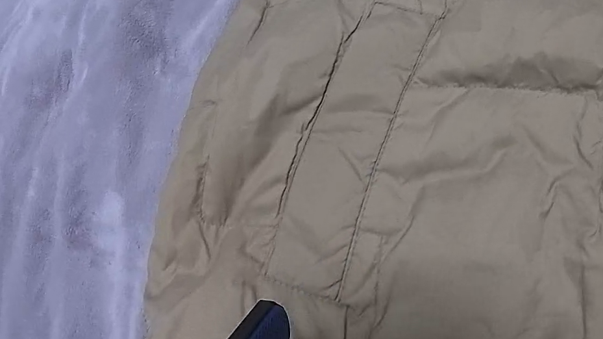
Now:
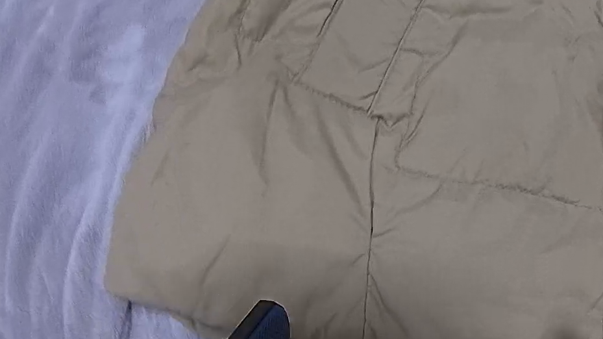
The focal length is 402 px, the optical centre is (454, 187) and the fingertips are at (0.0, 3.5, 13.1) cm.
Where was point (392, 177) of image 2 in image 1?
out of view
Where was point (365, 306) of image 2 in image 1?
out of view
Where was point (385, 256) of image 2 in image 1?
out of view
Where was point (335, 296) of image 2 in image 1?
out of view
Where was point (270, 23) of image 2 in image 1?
[230, 204]
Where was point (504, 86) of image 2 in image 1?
[469, 262]
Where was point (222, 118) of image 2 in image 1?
[201, 324]
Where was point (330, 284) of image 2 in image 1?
out of view
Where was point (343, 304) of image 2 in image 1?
out of view
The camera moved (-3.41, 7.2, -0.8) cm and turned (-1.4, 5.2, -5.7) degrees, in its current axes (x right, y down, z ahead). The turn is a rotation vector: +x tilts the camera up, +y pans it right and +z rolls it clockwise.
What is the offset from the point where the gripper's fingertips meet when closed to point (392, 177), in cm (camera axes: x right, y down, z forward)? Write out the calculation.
Same point in image 1: out of view, so can't triangulate
Estimated depth ≈ 16.0 cm
Right of the camera = (x − centre x) × depth / focal length = (392 − 454) × 16.0 / 402 = -2.5 cm
Down from the camera = (y − centre y) × depth / focal length = (177 − 187) × 16.0 / 402 = -0.4 cm
From the fingertips = (right, down, depth) − fingertips = (-2.5, -0.4, 16.0) − (0.0, 3.5, 13.1) = (-2.5, -3.9, 2.9) cm
Is that point where the fingertips would close? no
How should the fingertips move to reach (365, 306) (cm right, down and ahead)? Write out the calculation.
Same point in image 1: out of view, so can't triangulate
Estimated depth ≈ 14.3 cm
Right of the camera ≈ -3.3 cm
Down from the camera ≈ 4.5 cm
From the fingertips = (right, down, depth) − fingertips = (-3.3, 4.5, 14.3) − (0.0, 3.5, 13.1) = (-3.3, 1.0, 1.2) cm
Is that point where the fingertips would close? maybe
